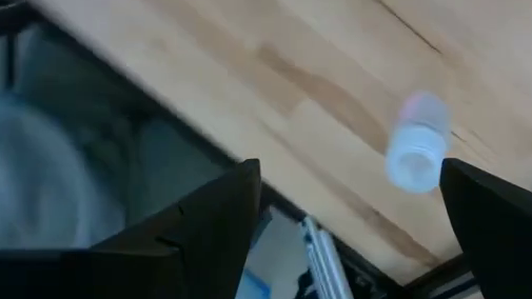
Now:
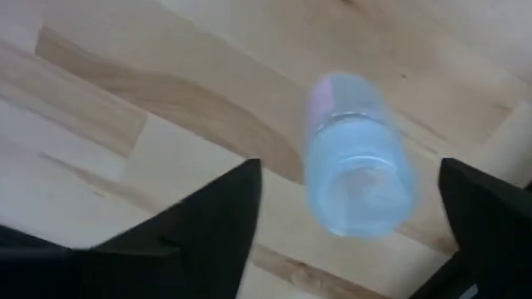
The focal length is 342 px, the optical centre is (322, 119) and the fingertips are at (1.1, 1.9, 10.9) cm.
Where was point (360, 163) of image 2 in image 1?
[418, 151]
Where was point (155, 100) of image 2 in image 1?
[311, 90]
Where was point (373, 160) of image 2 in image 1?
[426, 152]
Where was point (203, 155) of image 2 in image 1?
[329, 127]
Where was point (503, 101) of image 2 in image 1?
out of view
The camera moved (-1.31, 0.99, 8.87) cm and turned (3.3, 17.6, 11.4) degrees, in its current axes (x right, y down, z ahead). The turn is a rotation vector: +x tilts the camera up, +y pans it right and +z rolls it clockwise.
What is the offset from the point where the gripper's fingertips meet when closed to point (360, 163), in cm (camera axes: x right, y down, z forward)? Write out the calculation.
In image 1: (418, 151)
Lens distortion: small
Without the rotation = (418, 151) rotated by (-3.3, -17.6, -11.4) degrees = (318, 161)
Shift in x = 318 − 360 = -42 px
Pixels from centre = 318 − 322 = -4 px
Depth = (focal length × move right − pixels from centre × move ahead) / shift = (342 × (-1.31) − (-4) × 8.87) / (-42) = (-448.02 − (-35.48)) / (-42) = -412.54 / (-42) = 9.8 cm
Right of the camera = (x − centre x) × depth / focal length = (360 − 322) × 9.8 / 342 = 1.1 cm
Down from the camera = (y − centre y) × depth / focal length = (163 − 119) × 9.8 / 342 = 1.3 cm
From the fingertips = (right, down, depth) − fingertips = (1.1, 1.3, 9.8) − (1.1, 1.9, 10.9) = (0.0, -0.6, -1.1) cm
Between the fingers? yes
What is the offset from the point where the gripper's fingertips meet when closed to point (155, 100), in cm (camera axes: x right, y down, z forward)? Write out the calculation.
In image 1: (311, 90)
Lens distortion: small
Without the rotation = (311, 90) rotated by (-3.3, -17.6, -11.4) degrees = (198, 122)
Shift in x = 198 − 155 = 43 px
Pixels from centre = 198 − 322 = -124 px
Depth = (focal length × move right − pixels from centre × move ahead) / shift = (342 × (-1.31) − (-124) × 8.87) / 43 = (-448.02 − (-1099.88)) / 43 = 651.86 / 43 = 15.2 cm
Right of the camera = (x − centre x) × depth / focal length = (155 − 322) × 15.2 / 342 = -7.4 cm
Down from the camera = (y − centre y) × depth / focal length = (100 − 119) × 15.2 / 342 = -0.8 cm
From the fingertips = (right, down, depth) − fingertips = (-7.4, -0.8, 15.2) − (1.1, 1.9, 10.9) = (-8.5, -2.7, 4.3) cm
Between the fingers? no
